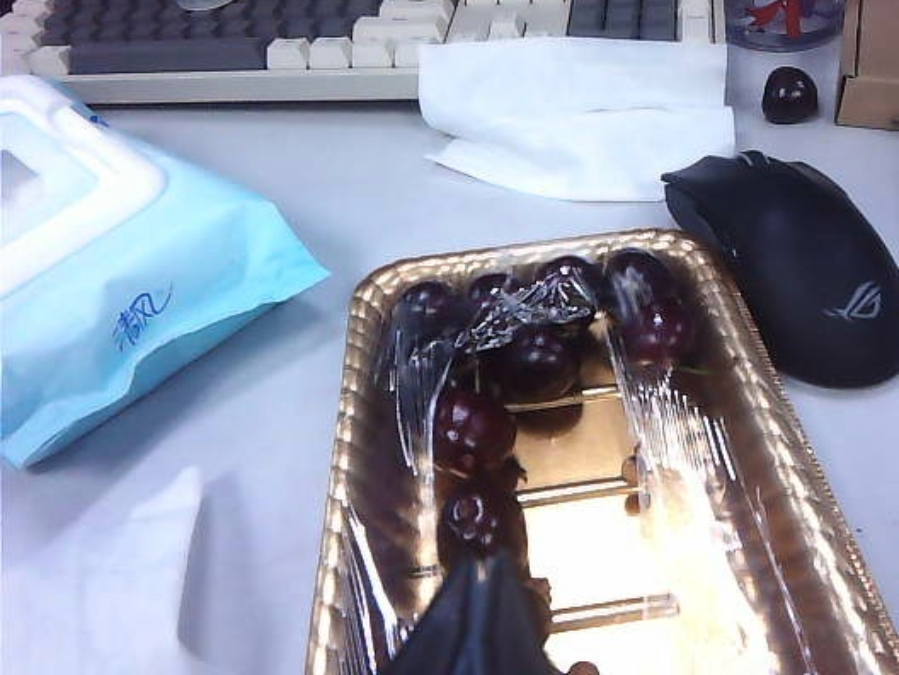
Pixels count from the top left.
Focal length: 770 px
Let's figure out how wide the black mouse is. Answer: Just about 2 inches.
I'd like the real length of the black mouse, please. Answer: Best guess, 4 inches.
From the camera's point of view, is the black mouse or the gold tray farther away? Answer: The black mouse is the farther one.
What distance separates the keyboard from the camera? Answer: 17 inches.
